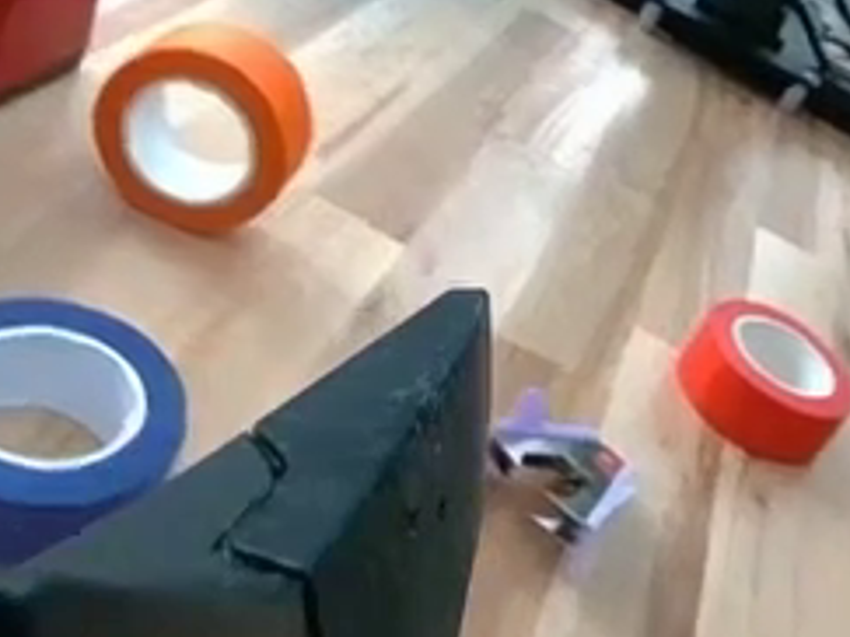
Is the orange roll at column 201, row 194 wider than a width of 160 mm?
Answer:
Nope
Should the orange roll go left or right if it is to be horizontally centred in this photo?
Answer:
Right
